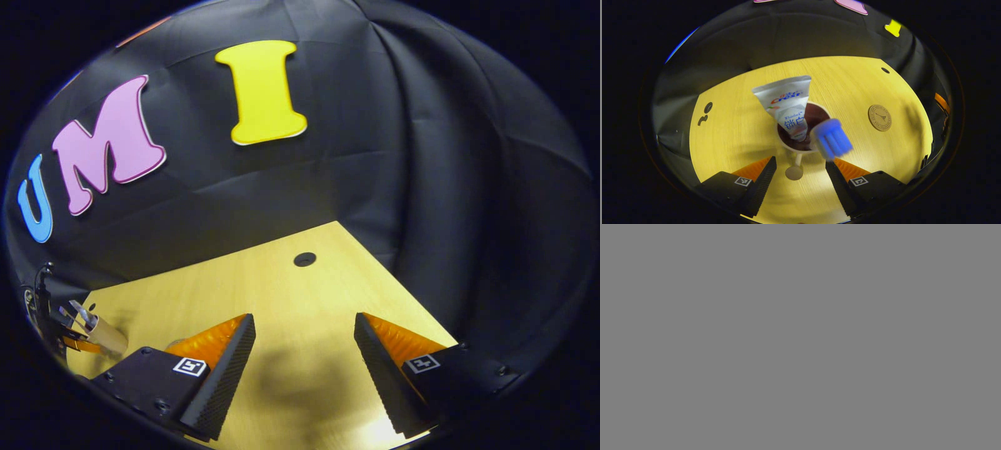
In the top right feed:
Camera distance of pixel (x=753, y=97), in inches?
Approximately 10.7 in.
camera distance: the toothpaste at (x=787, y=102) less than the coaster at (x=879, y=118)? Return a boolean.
True
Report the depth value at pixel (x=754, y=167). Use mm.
Approximately 100 mm.
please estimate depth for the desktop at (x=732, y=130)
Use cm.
Approximately 22.1 cm.
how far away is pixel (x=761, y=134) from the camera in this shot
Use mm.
Approximately 216 mm.
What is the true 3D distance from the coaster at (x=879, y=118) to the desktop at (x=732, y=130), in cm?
Approximately 39.5 cm.
